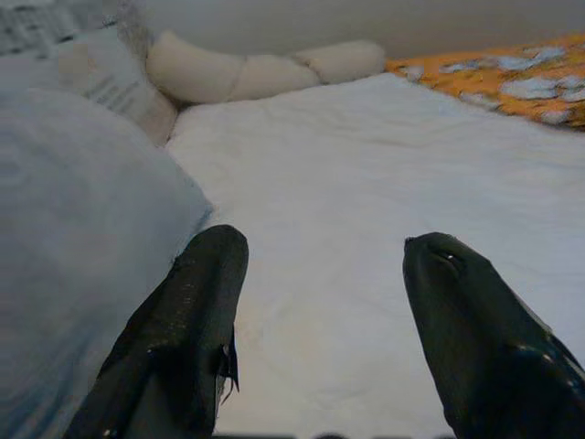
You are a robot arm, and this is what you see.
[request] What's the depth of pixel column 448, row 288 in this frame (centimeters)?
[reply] Pixel column 448, row 288 sits about 7.6 cm away.
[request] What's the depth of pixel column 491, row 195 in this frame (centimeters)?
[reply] Pixel column 491, row 195 sits about 49.8 cm away.
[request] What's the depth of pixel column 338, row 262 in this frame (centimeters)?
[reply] Pixel column 338, row 262 sits about 40.6 cm away.
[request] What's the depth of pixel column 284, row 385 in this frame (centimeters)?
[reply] Pixel column 284, row 385 sits about 28.7 cm away.
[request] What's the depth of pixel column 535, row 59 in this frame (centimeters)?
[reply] Pixel column 535, row 59 sits about 104.8 cm away.
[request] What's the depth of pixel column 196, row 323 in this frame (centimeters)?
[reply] Pixel column 196, row 323 sits about 6.3 cm away.
